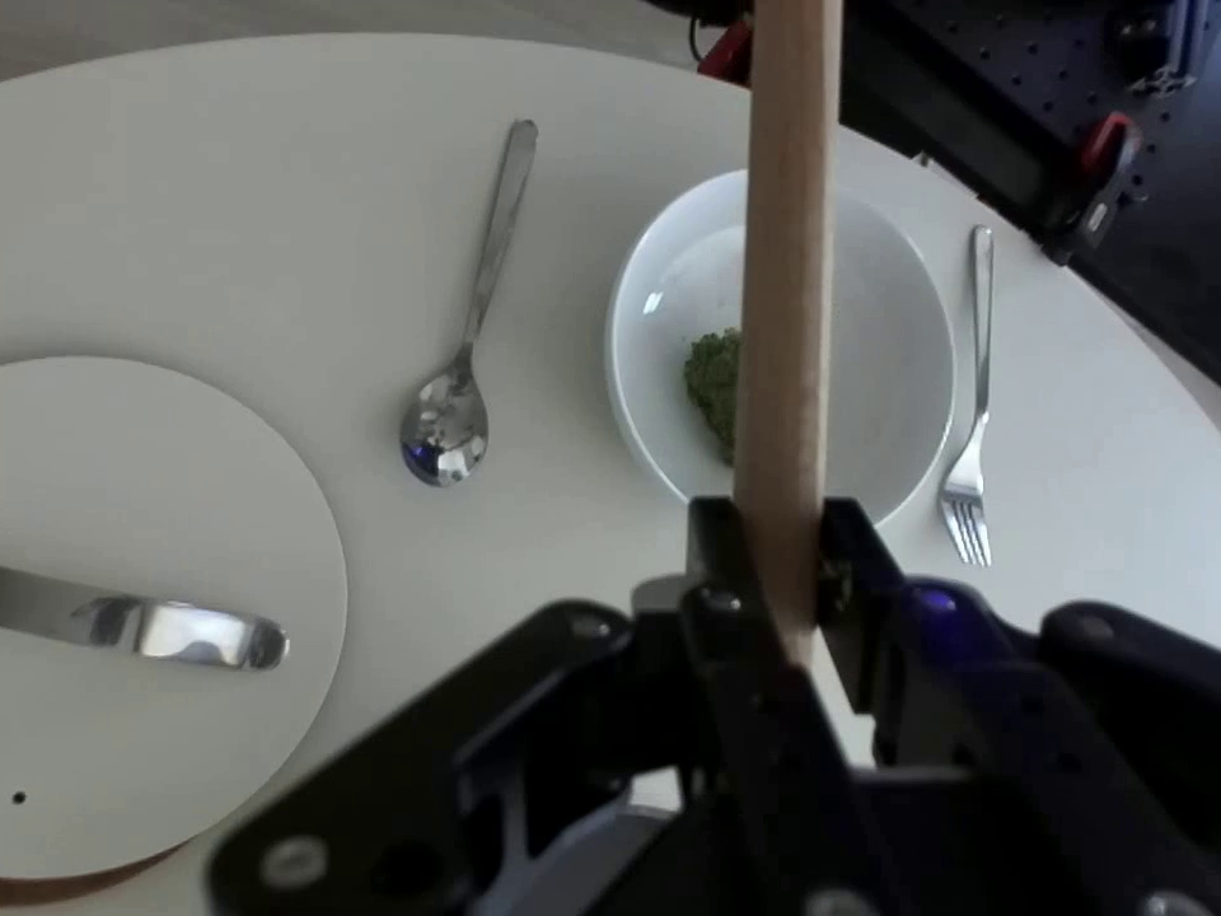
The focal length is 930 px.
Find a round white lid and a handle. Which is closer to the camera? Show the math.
Round white lid: at (78, 468), depth ≈ 37.8 cm
Handle: at (784, 269), depth ≈ 15.5 cm
Depths: 15.5 < 37.8
Closer: handle
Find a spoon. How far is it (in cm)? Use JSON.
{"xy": [445, 421], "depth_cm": 41.8}
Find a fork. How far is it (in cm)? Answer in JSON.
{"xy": [965, 481], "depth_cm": 51.6}
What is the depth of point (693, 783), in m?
0.109
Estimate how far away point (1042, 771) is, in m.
0.087
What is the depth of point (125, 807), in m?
0.372
